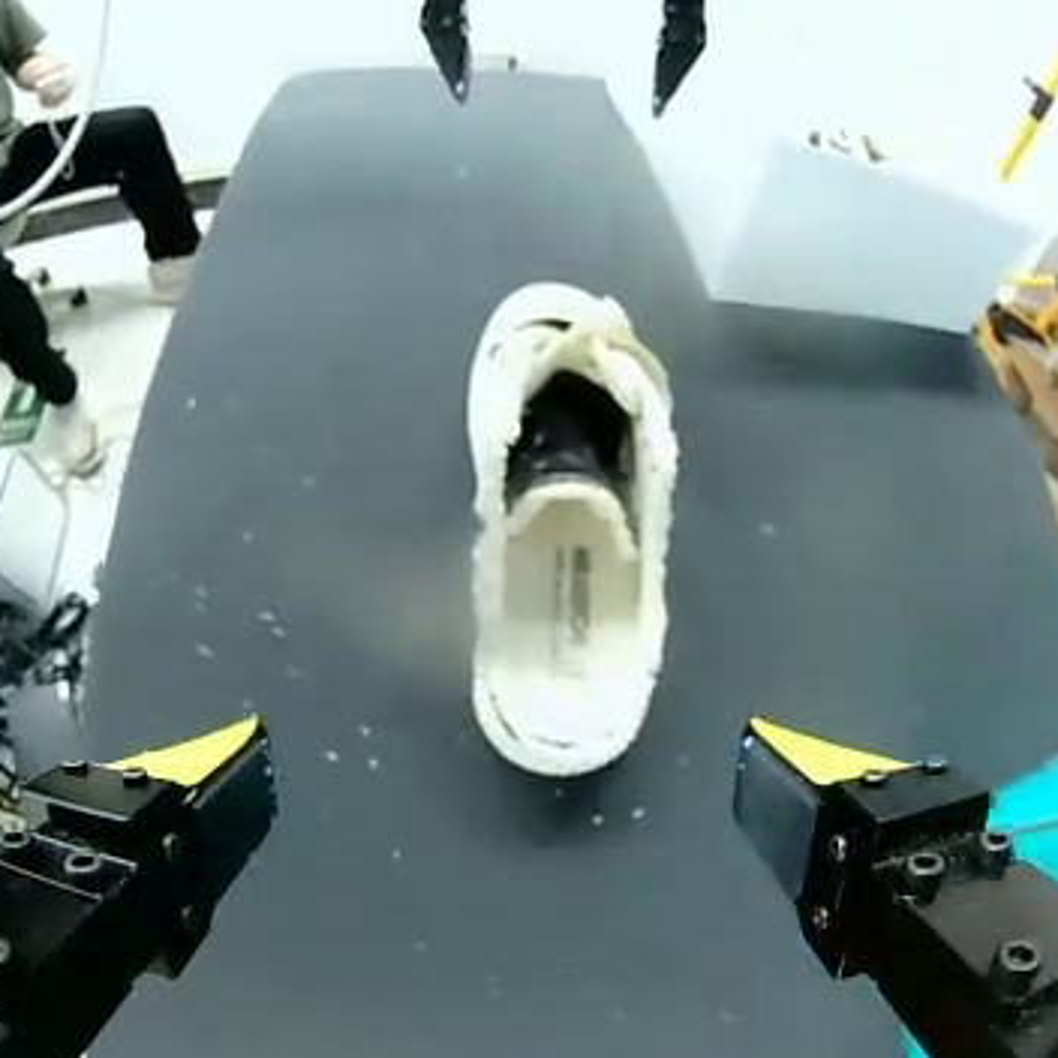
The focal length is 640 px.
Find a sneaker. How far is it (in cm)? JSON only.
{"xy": [569, 539], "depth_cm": 29.5}
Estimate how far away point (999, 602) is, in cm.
33.6
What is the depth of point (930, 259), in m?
0.394
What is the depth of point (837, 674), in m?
0.304
